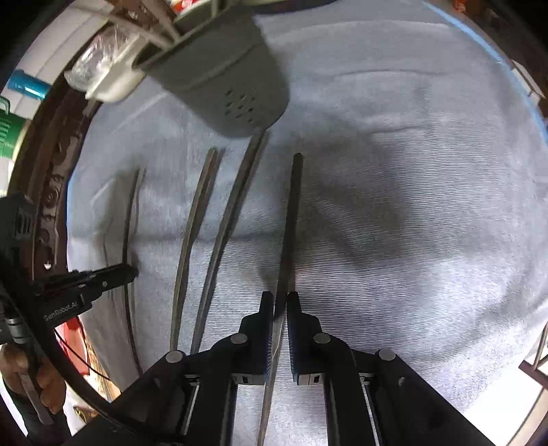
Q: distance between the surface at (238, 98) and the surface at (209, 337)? 6.9 in.
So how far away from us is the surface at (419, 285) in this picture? 4.2 in.
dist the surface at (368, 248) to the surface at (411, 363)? 3.4 in.
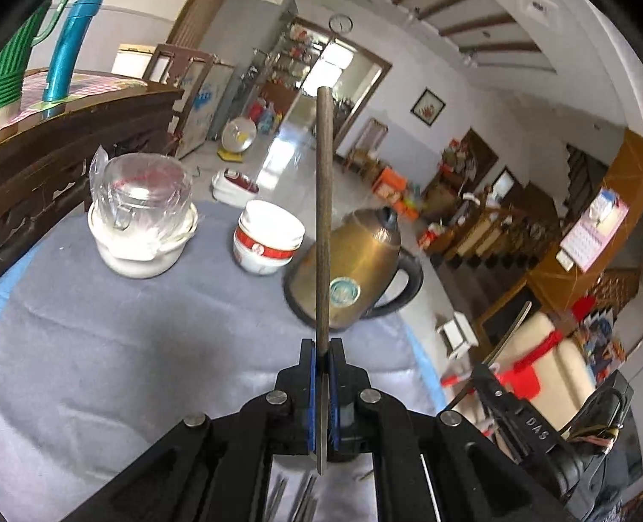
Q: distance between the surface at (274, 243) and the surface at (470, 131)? 203.8 in.
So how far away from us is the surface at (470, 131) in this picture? 154.5 in.
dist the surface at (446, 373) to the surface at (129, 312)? 74.3 in.
